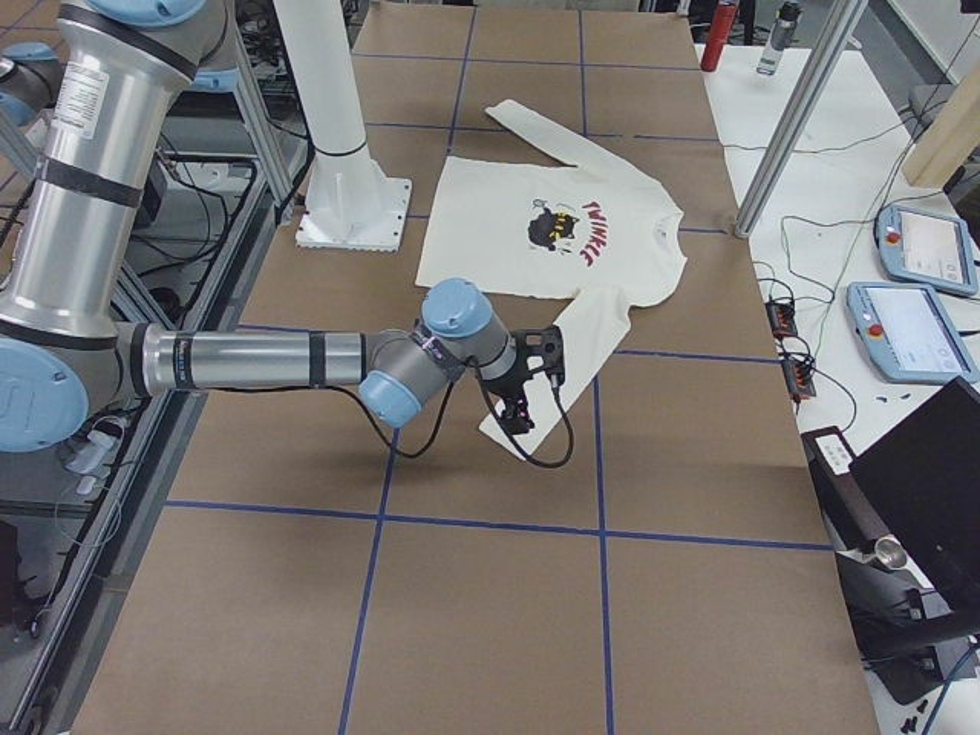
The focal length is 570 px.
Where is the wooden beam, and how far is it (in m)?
(945, 146), 1.613 m
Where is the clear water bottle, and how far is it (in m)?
(780, 37), 1.996 m
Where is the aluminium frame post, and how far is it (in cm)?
(839, 29), 101.8 cm
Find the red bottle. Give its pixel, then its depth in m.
(720, 29), 1.976 m
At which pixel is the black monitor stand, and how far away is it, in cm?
(901, 525), 94.5 cm
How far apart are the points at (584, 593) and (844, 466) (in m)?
0.591
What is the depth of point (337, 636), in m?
0.911
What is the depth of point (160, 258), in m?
2.425
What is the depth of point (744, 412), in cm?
115.1
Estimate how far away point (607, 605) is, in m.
0.938
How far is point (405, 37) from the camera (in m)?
2.053
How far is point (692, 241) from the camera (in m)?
1.442
